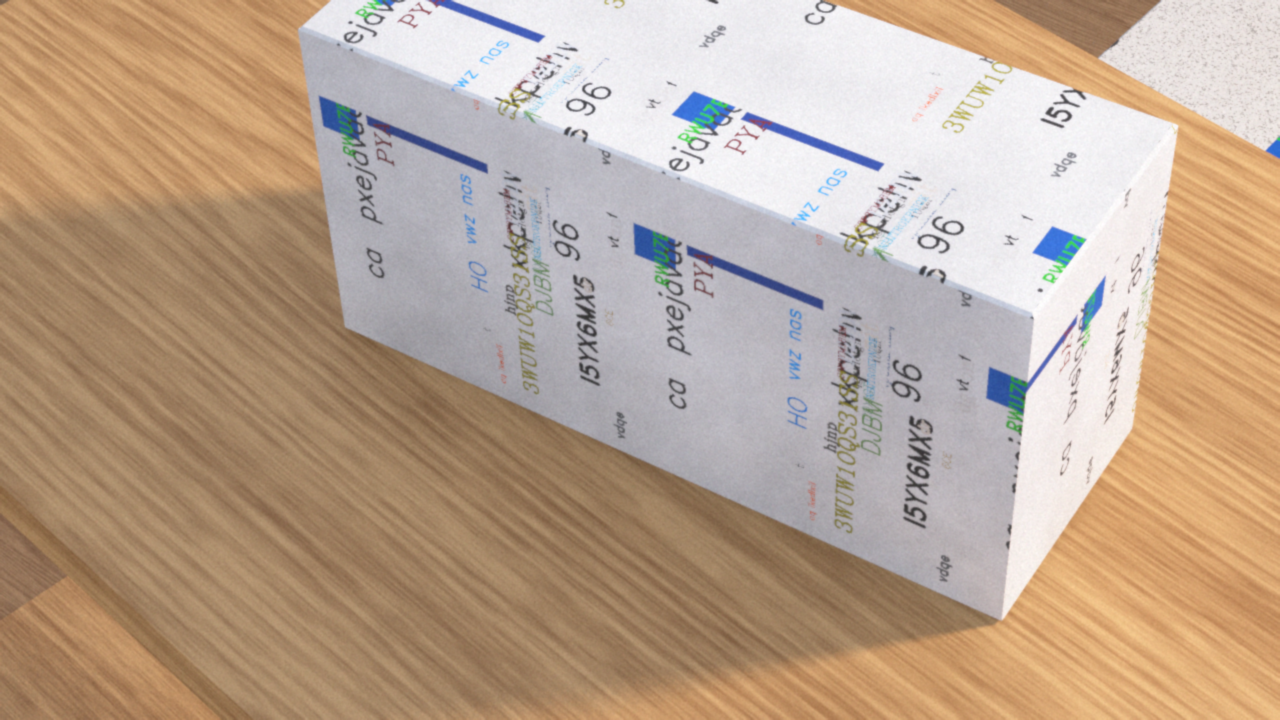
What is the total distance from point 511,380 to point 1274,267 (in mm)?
190

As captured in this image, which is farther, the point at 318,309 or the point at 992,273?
the point at 318,309

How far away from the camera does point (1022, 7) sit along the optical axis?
8.888 feet

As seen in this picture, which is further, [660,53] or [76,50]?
[76,50]

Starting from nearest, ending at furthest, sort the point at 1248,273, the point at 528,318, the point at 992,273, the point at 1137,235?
the point at 992,273, the point at 1137,235, the point at 528,318, the point at 1248,273

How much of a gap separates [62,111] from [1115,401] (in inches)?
11.63

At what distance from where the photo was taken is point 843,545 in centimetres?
57.0

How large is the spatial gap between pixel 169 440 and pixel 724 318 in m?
0.144

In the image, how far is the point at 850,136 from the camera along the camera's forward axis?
1.735ft

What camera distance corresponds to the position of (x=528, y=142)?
1.777 ft

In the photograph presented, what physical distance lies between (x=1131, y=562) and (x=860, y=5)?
0.207m

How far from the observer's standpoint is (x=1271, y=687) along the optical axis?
54.2 centimetres

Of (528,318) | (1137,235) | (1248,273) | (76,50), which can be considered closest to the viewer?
(1137,235)

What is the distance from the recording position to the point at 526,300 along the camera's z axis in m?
0.577

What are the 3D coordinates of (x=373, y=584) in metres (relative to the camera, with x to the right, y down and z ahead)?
(-0.059, 0.050, 0.569)

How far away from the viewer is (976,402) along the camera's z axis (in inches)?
20.27

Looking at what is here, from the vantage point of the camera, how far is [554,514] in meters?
0.582

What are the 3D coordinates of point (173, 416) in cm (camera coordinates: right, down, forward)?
(-11.0, 1.3, 60.7)

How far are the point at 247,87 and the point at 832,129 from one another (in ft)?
0.721

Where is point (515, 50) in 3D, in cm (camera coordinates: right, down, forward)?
(-2.7, -6.6, 55.2)

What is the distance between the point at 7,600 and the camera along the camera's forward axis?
7.158 ft

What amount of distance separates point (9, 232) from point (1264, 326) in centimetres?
31.4
